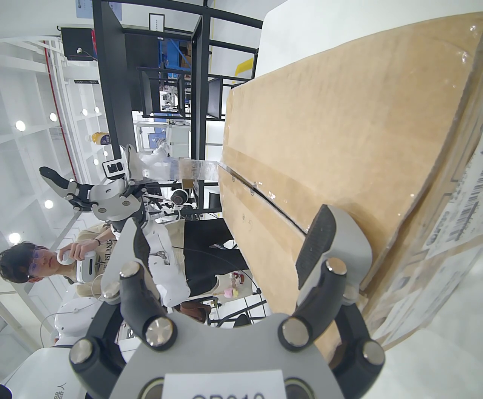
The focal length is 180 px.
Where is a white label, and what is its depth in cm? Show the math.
Position in the image: (254, 384)
Endpoints: (163, 384), (284, 384)
Size in the image = 284 - 163 = 121 px
True size: about 3.1 cm
Depth = focal length * true size / size in the image = 180 * 3.1 / 121 = 4.6 cm
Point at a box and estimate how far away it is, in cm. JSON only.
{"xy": [381, 133], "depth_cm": 7.8}
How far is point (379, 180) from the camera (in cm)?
8.0
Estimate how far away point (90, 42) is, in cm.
255.9
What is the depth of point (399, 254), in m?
0.078
